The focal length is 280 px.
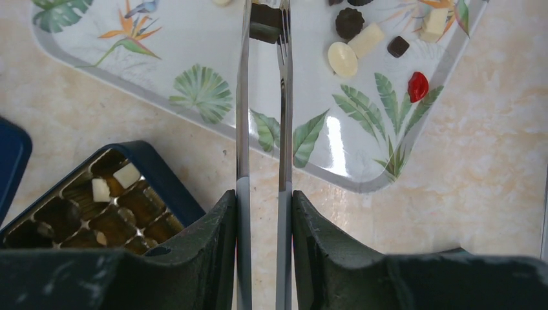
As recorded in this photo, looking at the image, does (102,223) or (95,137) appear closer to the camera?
(102,223)

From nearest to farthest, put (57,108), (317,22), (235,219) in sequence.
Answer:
1. (235,219)
2. (317,22)
3. (57,108)

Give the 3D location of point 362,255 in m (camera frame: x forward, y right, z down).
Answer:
(0.069, 0.022, 0.024)

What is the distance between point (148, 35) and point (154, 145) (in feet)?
0.413

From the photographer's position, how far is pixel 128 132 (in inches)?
13.19

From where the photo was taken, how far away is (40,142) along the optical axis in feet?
1.117

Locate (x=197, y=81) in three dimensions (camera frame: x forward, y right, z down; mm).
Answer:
(318, -88, -87)

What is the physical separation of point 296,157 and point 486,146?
22.2 centimetres

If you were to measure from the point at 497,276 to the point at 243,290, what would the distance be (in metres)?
0.106

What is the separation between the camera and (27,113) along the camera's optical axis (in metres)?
0.337

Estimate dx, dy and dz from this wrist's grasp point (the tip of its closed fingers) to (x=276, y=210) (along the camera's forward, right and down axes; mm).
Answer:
(191, 7, 45)

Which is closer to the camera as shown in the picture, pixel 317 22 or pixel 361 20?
pixel 361 20

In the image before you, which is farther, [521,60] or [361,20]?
[521,60]

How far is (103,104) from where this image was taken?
1.090 ft

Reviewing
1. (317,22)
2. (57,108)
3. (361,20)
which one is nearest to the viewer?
(361,20)

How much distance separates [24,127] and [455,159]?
1.711 ft

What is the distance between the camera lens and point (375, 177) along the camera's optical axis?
0.326 m

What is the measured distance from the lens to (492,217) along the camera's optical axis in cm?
33.1

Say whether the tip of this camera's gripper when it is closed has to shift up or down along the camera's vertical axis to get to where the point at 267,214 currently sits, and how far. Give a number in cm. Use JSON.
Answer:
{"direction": "down", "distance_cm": 5.0}

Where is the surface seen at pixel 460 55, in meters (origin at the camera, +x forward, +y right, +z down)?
(0.293, 0.198, -0.108)

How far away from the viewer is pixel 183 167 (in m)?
0.338

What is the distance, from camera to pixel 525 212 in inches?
12.95

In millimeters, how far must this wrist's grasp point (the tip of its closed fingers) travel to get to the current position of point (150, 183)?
175

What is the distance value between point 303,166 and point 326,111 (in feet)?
0.225

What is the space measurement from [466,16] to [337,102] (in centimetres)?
16.5

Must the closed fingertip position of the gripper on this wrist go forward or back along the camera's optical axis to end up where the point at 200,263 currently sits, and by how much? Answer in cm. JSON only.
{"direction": "back", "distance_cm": 9.2}

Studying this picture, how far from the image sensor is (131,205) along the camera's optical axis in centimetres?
30.2
